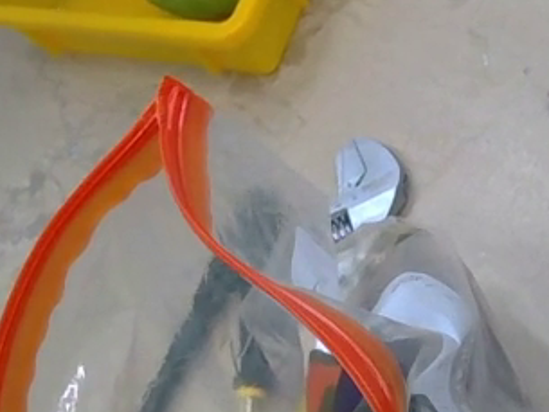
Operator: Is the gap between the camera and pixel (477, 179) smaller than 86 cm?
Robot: yes
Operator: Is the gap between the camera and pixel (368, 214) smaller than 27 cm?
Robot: no
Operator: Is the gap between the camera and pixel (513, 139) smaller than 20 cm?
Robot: no
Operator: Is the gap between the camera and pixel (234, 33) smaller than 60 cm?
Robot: yes
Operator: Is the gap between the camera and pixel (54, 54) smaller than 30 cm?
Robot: no
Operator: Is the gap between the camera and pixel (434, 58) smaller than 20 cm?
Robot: no
